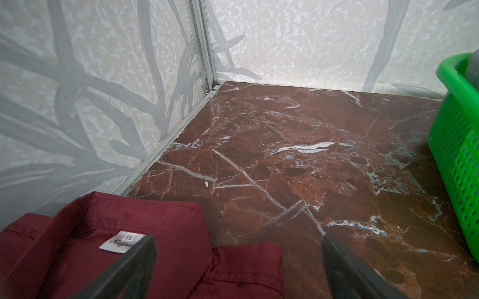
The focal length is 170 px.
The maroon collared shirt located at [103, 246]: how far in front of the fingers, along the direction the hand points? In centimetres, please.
Around 3.8 cm
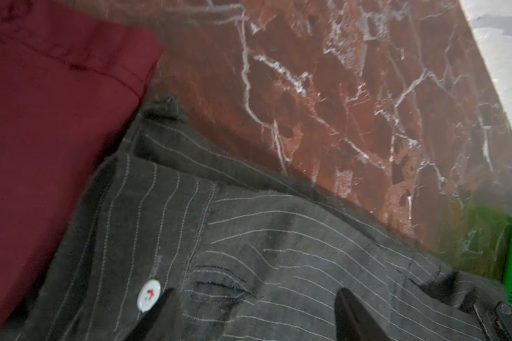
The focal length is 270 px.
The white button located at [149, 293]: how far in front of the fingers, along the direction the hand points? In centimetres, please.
Around 1.6 cm
